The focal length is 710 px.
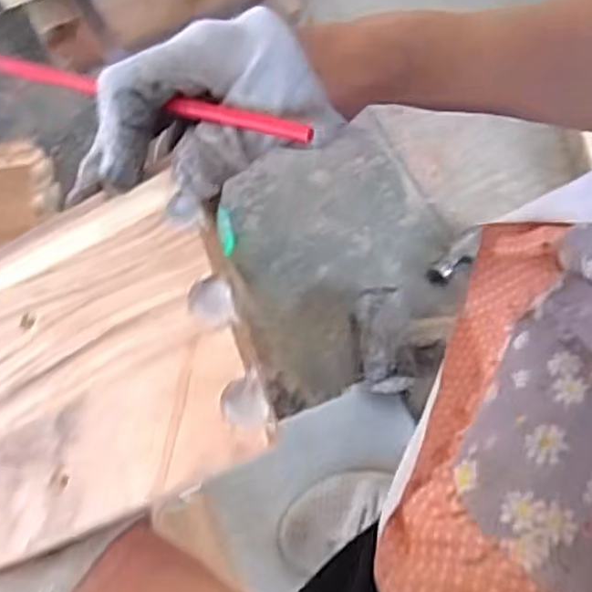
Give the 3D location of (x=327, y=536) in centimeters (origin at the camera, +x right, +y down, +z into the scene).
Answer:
(3.0, 22.1, 72.1)

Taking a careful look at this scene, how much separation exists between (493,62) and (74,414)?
0.248 metres

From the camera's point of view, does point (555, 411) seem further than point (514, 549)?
Yes

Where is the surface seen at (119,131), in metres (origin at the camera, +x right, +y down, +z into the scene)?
(-0.071, -0.066, 0.275)

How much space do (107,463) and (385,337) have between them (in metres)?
0.527

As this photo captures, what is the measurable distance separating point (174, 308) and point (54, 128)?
2.463ft

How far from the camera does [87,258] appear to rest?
28.9 centimetres

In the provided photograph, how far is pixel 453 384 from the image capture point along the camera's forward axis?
48.1 cm

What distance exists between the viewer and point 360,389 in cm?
79.3

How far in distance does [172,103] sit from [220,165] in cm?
3.4

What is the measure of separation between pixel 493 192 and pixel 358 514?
1.388 feet

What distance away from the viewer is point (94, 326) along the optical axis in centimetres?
28.4

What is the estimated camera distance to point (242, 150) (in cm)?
28.2

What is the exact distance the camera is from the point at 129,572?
0.992 ft

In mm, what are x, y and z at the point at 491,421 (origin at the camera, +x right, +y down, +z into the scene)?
(109, 67, 415)

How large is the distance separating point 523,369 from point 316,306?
0.424 metres

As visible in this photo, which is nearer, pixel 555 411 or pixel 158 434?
pixel 158 434

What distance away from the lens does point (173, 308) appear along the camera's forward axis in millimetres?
271

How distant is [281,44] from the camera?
10.80 inches

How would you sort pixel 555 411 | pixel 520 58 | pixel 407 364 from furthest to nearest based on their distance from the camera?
1. pixel 407 364
2. pixel 555 411
3. pixel 520 58

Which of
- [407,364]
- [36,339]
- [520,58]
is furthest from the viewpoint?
[407,364]

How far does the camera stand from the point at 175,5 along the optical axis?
0.868 m

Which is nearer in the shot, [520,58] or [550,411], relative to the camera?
[520,58]
